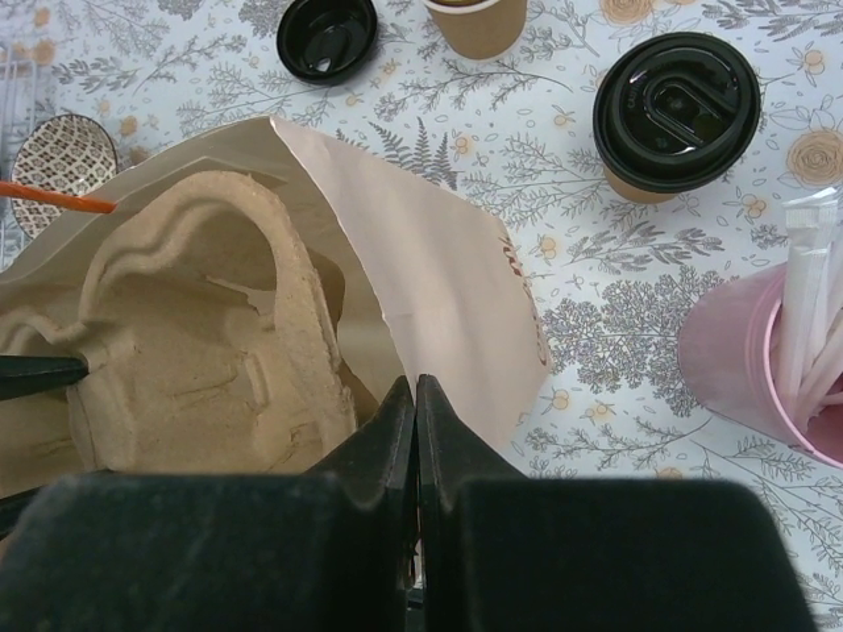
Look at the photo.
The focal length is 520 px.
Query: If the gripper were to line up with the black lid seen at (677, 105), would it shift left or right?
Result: right
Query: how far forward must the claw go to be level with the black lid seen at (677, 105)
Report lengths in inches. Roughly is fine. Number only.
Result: 8
